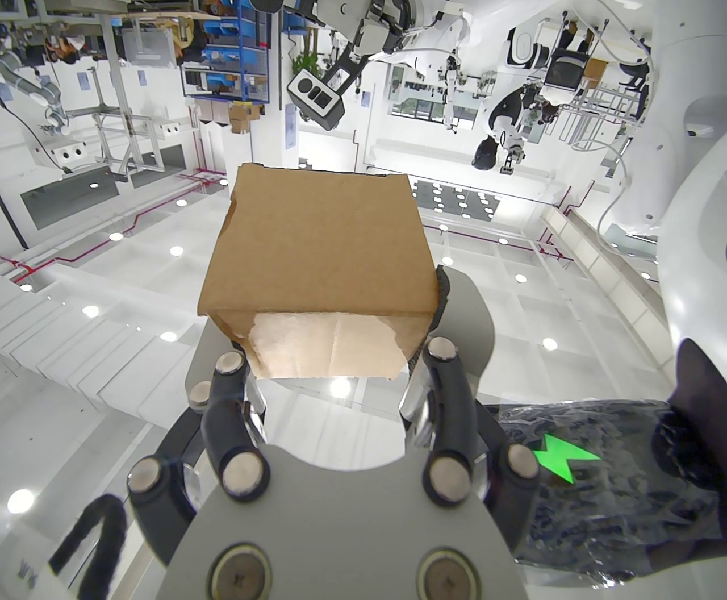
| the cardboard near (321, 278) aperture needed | 8.0 centimetres |
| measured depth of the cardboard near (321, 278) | 9.5 centimetres |
